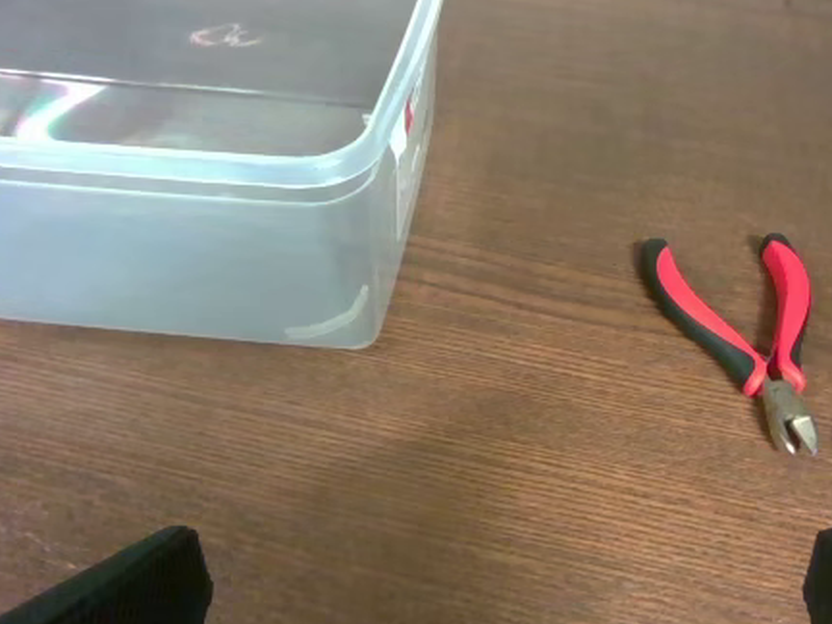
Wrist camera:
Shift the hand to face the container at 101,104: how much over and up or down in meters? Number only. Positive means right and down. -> [-0.221, -0.043]
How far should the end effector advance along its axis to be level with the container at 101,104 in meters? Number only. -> 0.282
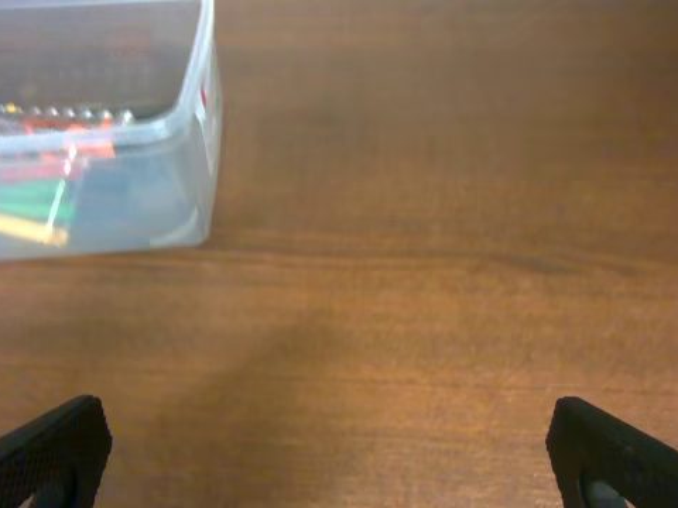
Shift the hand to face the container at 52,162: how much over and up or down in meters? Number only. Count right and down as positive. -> [-0.137, -0.018]
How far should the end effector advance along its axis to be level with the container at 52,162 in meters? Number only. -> 0.152
